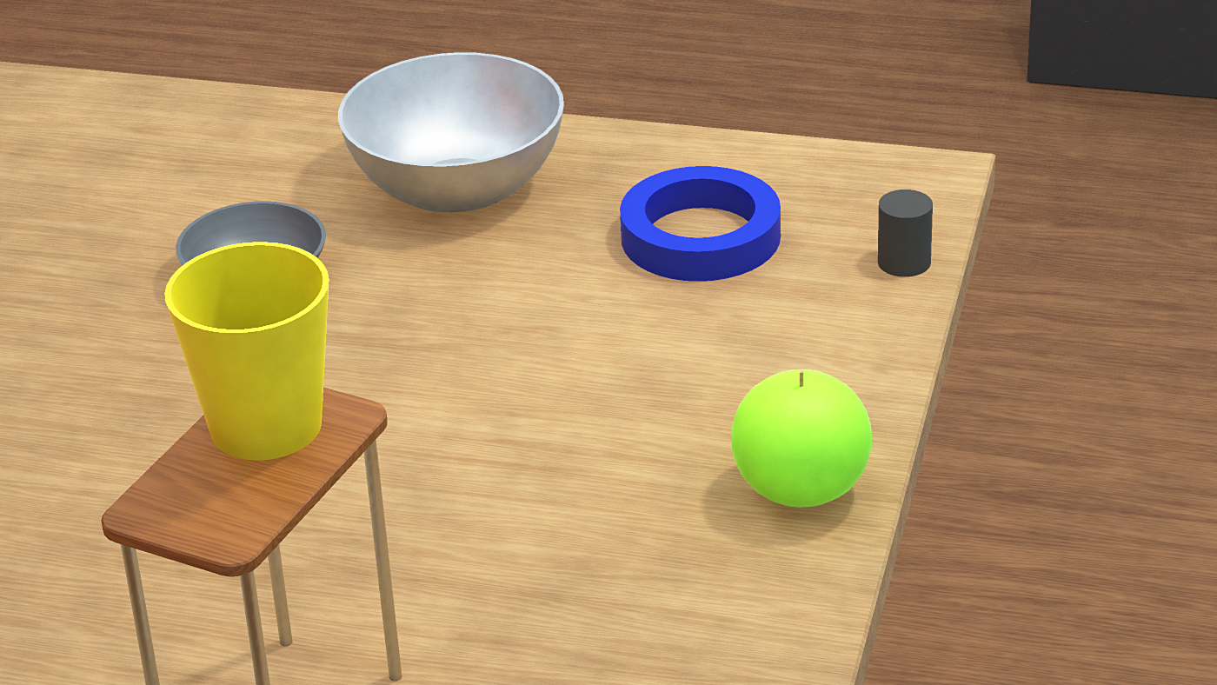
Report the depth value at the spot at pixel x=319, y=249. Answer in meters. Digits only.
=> 1.89
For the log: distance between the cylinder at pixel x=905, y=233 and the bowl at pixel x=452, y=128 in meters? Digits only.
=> 0.37
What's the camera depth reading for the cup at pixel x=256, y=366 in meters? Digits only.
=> 1.40
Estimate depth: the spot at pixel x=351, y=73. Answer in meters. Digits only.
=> 3.61
